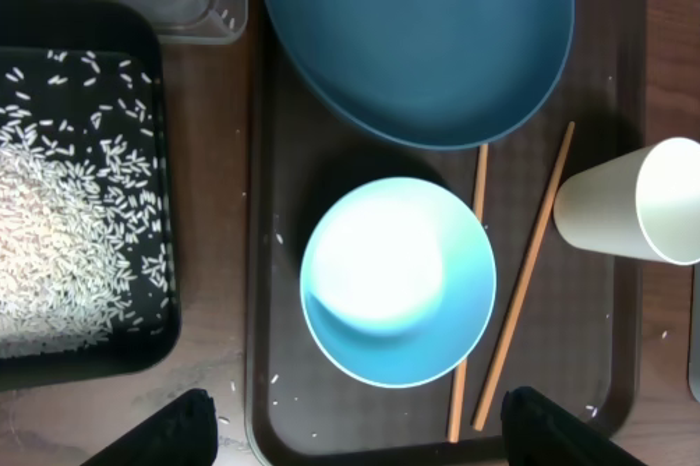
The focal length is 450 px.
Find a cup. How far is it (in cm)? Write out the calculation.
Pixel: (624, 201)
Edges: (633, 257), (650, 147)
Size in pixels = √((650 - 633)² + (257 - 147)²) = 111 px
Actual size ≈ 6.8 cm
Distance = focal length · actual size / size in pixels = 450 · 6.8 / 111 = 27.6 cm
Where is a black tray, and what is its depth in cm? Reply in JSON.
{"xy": [4, 34], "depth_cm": 23.1}
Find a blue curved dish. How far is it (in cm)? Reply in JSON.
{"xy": [434, 70], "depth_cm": 30.9}
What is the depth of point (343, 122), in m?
0.295
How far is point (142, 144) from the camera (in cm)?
26.1
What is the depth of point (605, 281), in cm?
35.8
